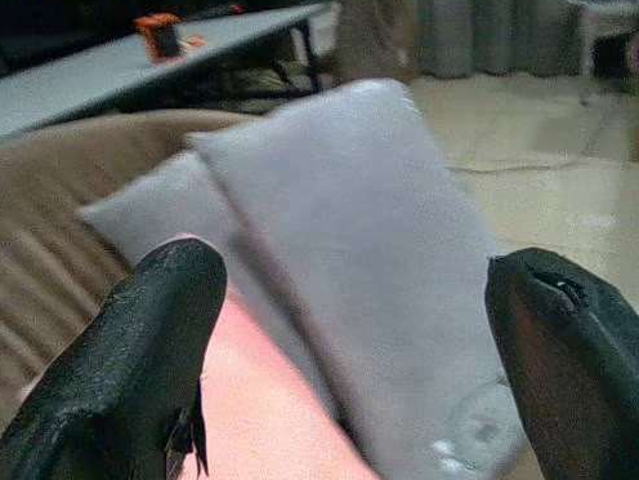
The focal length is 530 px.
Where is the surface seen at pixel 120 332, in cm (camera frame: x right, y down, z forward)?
(-2.6, 1.2, 6.7)

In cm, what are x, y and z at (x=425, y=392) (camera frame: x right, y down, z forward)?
(8.7, 12.5, 43.4)

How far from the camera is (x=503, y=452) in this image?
443 mm

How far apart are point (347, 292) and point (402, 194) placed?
0.101m

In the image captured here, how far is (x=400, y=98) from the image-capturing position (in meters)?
0.507

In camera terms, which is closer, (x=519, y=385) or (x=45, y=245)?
(x=519, y=385)

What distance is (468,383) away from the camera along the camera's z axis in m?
0.443

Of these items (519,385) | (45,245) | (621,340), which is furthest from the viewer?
(45,245)

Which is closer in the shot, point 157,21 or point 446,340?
point 446,340

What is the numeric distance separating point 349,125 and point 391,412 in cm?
24.9

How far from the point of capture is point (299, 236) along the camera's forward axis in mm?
439

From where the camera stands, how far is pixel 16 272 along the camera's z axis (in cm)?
57.3

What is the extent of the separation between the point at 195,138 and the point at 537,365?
42.3 centimetres

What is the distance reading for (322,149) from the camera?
1.497ft

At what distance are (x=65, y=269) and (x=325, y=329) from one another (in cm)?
34.6

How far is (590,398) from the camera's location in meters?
0.068

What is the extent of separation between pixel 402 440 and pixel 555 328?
1.292 ft

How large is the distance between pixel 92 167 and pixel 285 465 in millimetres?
465

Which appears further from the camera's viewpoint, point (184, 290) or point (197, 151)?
point (197, 151)

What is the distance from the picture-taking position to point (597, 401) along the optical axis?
0.218 ft

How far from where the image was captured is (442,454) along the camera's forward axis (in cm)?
43.4

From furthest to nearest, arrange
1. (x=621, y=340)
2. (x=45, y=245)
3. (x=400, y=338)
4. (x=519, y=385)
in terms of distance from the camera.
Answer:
(x=45, y=245), (x=400, y=338), (x=519, y=385), (x=621, y=340)

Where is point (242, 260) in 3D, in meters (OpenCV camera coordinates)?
(-0.080, 0.020, 0.554)
